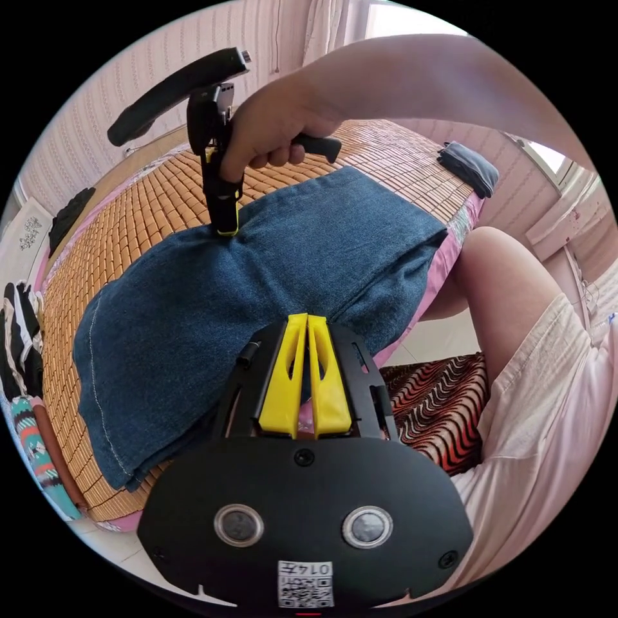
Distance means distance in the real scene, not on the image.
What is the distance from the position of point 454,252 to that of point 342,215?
0.268 m

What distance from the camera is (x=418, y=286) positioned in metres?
0.203

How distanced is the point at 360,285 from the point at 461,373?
0.864ft

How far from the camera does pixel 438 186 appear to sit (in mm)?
369

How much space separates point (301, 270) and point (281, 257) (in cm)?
2.9

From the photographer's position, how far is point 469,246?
306 millimetres

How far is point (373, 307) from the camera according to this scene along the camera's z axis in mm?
182

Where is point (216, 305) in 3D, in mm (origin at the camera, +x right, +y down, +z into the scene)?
(-100, -11, 174)

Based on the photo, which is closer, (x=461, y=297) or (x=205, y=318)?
(x=205, y=318)

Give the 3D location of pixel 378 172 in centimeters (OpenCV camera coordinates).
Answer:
(16.4, -35.8, 35.3)

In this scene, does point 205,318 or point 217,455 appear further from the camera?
point 205,318

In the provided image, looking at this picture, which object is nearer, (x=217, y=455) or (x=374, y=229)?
(x=217, y=455)

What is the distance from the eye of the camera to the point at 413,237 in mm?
221

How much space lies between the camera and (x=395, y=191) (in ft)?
1.065

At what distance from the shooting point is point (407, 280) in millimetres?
202

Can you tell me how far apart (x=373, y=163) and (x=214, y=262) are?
0.478m

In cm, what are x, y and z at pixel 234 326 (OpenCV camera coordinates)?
(-7.7, 1.1, 17.0)

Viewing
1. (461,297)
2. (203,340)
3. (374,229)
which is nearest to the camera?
(203,340)

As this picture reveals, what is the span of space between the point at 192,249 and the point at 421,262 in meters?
0.304

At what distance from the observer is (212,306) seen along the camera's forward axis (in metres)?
0.173

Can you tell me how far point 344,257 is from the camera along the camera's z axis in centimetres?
20.5

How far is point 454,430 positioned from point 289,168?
1.935 feet

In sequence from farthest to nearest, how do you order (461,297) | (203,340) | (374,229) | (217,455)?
(461,297) > (374,229) > (203,340) > (217,455)
